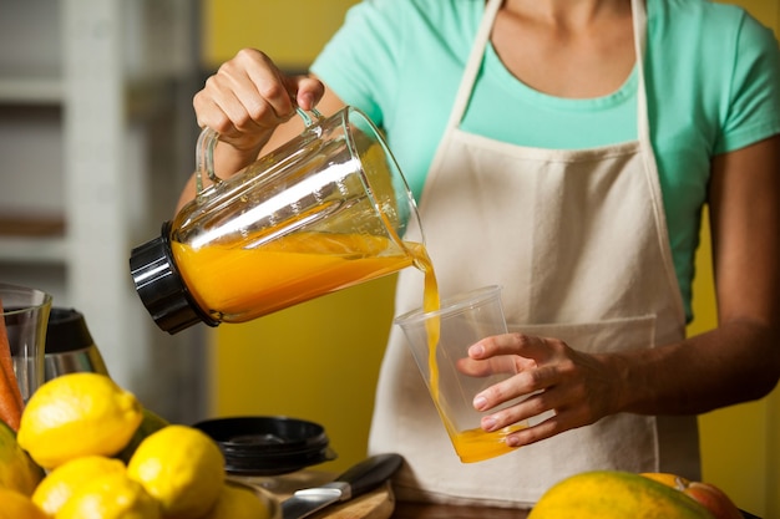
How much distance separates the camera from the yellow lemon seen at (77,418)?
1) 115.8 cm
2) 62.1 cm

1

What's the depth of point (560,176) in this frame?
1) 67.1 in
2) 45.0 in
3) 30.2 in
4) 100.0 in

1

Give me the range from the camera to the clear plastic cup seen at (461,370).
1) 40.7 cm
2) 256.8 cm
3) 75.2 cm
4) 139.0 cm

4

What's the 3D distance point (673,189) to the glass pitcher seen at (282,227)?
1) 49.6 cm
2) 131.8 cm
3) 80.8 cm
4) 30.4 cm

1

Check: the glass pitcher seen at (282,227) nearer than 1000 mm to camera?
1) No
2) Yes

1

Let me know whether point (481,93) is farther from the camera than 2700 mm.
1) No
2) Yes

1

